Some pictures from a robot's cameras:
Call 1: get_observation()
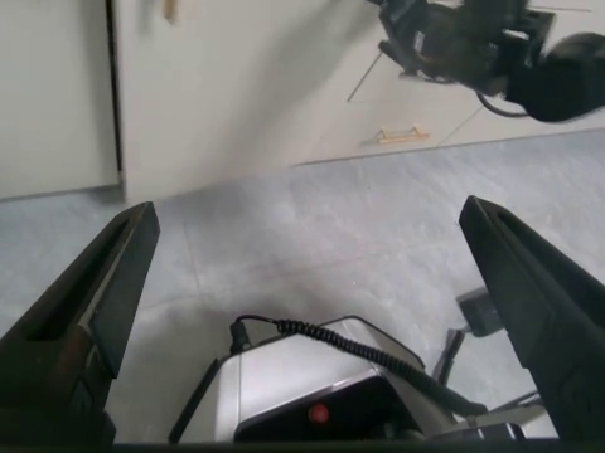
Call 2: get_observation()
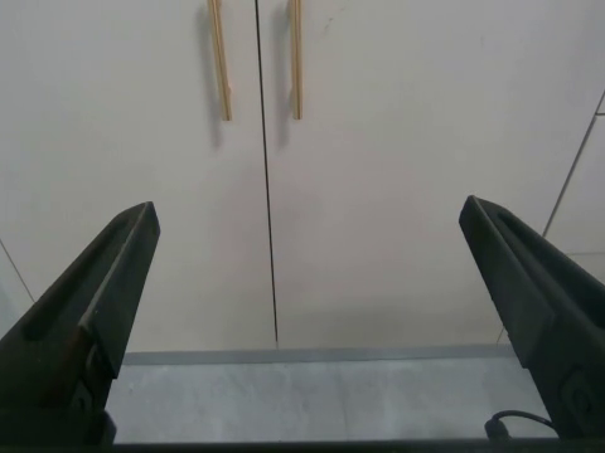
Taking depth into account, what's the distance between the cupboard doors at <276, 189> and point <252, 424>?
457 mm
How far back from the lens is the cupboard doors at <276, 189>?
544 mm
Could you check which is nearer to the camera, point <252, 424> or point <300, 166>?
Point <300, 166>
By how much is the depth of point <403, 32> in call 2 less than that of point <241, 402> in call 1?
150 mm
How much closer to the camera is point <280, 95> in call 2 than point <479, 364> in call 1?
556 mm
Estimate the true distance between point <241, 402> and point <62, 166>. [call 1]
469 mm
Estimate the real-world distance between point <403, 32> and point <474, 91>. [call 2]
112 mm
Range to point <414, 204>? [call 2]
569 mm
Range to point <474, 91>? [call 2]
481 mm
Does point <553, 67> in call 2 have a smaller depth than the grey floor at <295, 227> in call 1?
Yep
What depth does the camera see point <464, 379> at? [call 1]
995 mm
